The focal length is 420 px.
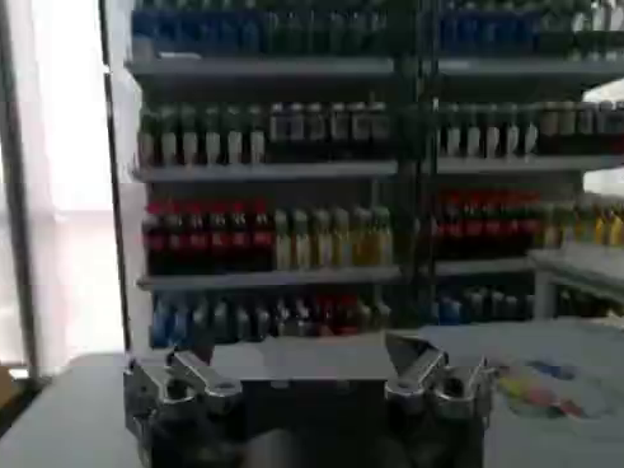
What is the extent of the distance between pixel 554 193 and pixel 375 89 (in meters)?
0.97

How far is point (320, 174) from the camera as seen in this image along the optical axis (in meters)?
1.39

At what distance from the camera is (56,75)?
176.7 cm

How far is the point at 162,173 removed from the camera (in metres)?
1.31

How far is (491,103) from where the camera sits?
180.2 centimetres

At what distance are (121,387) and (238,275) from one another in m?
0.83

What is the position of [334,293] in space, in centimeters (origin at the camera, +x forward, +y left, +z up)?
(155.4, -8.0, -21.8)

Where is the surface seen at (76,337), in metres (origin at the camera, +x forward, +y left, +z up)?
(1.906, 1.126, -0.496)

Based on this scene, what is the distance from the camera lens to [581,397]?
50.7 centimetres

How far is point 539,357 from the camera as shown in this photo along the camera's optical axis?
0.61 m

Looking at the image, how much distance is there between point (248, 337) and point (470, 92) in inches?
48.76

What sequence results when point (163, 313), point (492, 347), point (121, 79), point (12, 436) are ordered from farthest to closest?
point (163, 313) > point (121, 79) > point (492, 347) > point (12, 436)

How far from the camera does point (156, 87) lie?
59.22 inches

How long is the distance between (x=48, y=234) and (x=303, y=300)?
123.7cm

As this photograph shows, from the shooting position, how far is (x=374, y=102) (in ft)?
5.36

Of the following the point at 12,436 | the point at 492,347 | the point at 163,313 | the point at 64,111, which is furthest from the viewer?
the point at 64,111

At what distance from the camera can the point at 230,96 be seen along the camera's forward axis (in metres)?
1.60

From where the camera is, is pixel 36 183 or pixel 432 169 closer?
pixel 432 169

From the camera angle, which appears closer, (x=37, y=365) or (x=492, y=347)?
(x=492, y=347)

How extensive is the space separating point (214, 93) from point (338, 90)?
0.48 m

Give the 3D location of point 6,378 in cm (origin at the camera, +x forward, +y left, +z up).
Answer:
(169.7, 132.7, -62.8)

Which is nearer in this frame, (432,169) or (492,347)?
(492,347)

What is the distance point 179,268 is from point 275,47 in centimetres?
80.9
